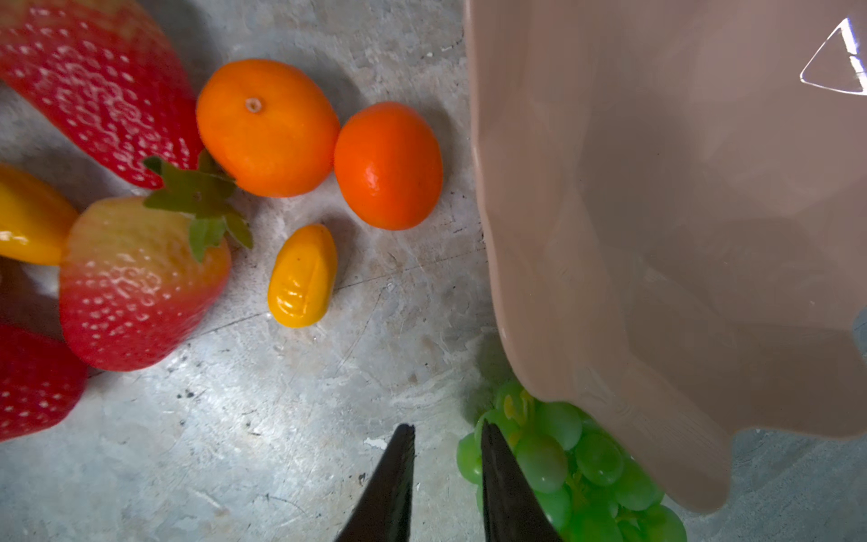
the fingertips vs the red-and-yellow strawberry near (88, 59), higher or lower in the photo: Lower
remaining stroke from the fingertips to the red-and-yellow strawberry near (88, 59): 0.04 metres
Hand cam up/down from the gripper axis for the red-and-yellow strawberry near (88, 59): Up
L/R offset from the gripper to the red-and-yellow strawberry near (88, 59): Left by 0.09 metres
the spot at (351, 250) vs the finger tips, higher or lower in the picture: Higher
